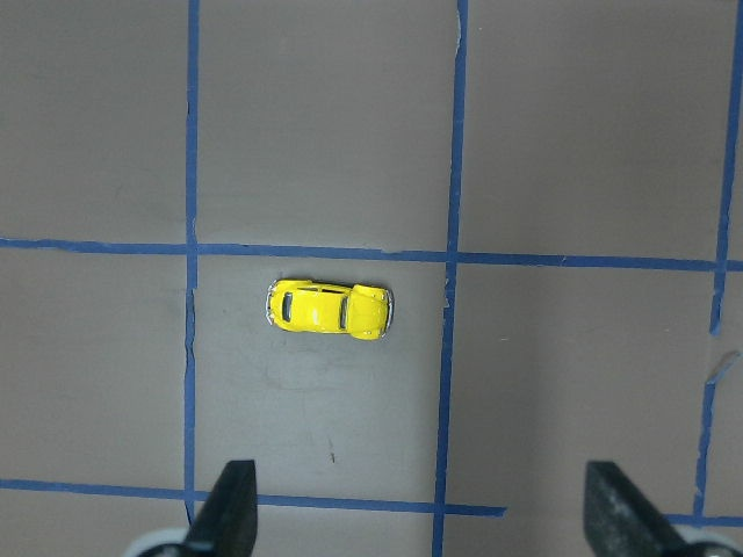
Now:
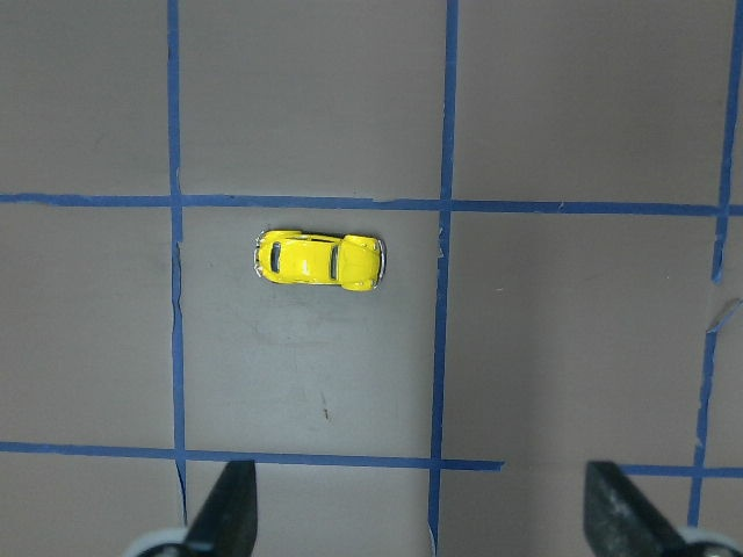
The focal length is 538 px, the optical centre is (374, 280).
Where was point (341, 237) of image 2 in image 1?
[351, 287]
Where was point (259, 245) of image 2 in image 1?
[271, 293]
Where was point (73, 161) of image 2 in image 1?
[93, 210]
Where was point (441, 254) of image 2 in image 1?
[447, 304]
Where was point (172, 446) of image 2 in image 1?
[181, 486]
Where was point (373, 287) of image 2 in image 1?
[380, 335]
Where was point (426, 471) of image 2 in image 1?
[430, 516]
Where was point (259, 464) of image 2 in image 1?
[267, 506]
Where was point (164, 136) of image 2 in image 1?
[181, 187]
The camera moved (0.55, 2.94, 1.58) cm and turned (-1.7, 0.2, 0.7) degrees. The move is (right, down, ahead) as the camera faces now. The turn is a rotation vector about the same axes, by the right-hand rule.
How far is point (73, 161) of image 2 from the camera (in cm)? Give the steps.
Same point in image 1: (93, 210)
Lens distortion: small
With the camera's turn undone = (93, 210) rotated by (1.7, -0.2, -0.7) degrees = (88, 197)
Parallax in y = 197 - 161 = 36 px
Pixels from centre = 197 - 280 = -83 px
Depth = (focal length × move down - pixels from centre × move ahead) / parallax = (538 × 2.94 - (-83) × 1.58) / 36 = (1581.72 - (-131.14)) / 36 = 1712.86 / 36 = 47.6 cm
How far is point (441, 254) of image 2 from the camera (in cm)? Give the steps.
Same point in image 1: (447, 304)
Lens distortion: small
With the camera's turn undone = (447, 304) rotated by (1.7, -0.2, -0.7) degrees = (445, 287)
Parallax in y = 287 - 254 = 33 px
Pixels from centre = 287 - 280 = 7 px
Depth = (focal length × move down - pixels from centre × move ahead) / parallax = (538 × 2.94 - 7 × 1.58) / 33 = (1581.72 - 11.06) / 33 = 1570.66 / 33 = 47.6 cm
